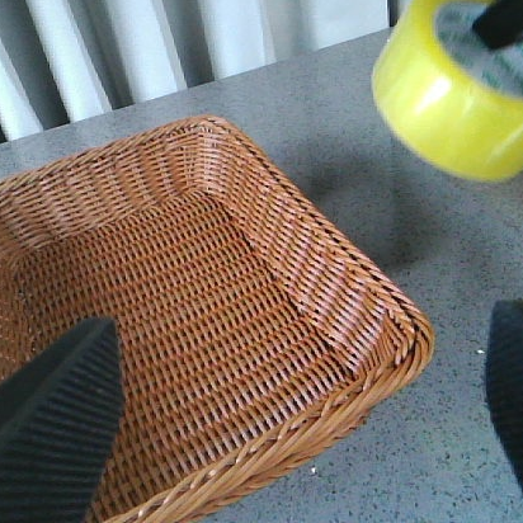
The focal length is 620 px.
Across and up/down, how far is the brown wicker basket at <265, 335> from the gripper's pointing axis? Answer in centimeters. 3.0 centimeters left, 15.7 centimeters down
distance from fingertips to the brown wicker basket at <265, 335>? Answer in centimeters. 29.8 centimeters
